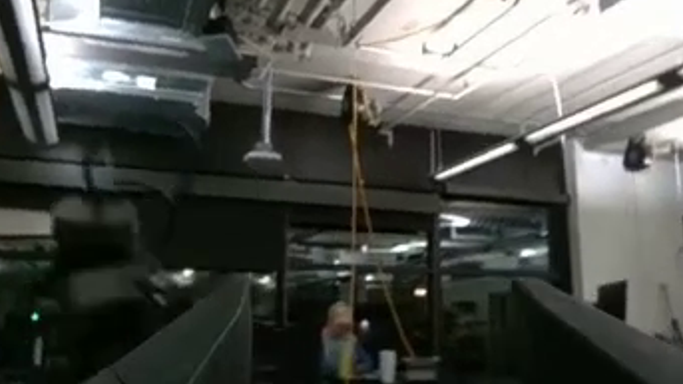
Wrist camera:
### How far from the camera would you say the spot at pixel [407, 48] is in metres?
4.18

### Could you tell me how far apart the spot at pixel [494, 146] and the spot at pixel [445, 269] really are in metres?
1.03

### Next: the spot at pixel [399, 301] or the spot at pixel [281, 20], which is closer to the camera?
spot at pixel [281, 20]

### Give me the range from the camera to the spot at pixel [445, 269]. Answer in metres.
5.03

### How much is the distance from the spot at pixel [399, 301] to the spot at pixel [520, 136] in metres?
1.53

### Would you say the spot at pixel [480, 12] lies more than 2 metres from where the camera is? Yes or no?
yes

